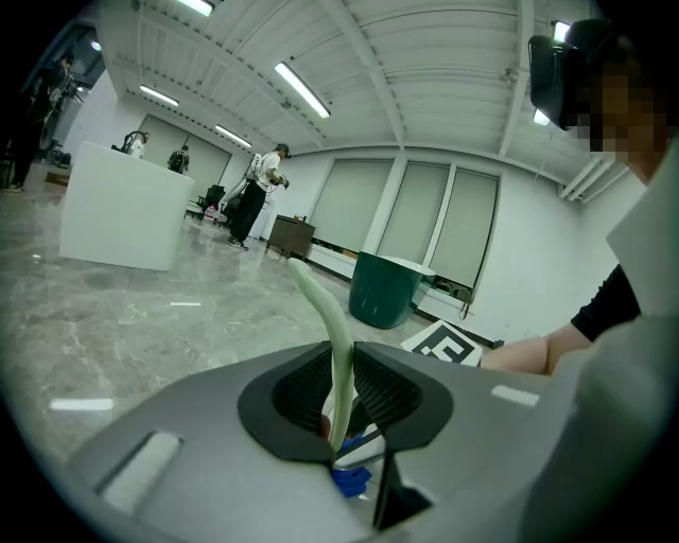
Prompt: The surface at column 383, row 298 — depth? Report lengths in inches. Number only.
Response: 42.9

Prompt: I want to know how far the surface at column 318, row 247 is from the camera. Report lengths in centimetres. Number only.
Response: 310.2

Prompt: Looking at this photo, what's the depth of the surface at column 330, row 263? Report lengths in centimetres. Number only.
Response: 292.4

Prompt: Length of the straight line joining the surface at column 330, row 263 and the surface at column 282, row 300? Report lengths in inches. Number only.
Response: 75.7

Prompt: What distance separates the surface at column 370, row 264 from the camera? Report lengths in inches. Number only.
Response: 43.5

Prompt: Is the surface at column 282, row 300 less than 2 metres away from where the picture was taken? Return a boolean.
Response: True

